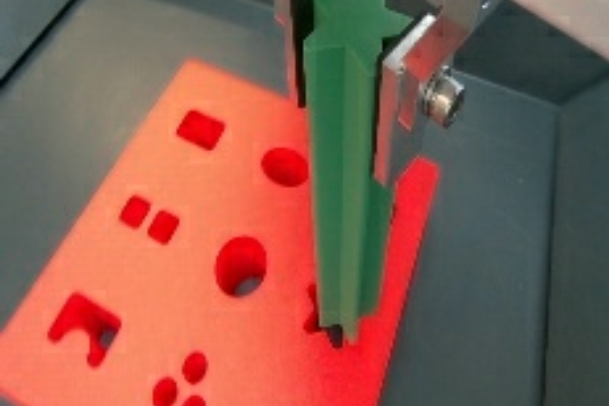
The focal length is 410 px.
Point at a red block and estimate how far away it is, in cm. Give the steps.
Location: (172, 338)
Opposite edges: (67, 239), (382, 379)
Span in pixels = sqrt((382 - 67)^2 + (379 - 239)^2) = 345 px
Actual span: about 22.4 cm
Distance from the camera = focal length * actual span / span in pixels = 410 * 22.4 / 345 = 26.6 cm
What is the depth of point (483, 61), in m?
0.41
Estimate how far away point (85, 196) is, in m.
0.35
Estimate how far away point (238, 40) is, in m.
0.44
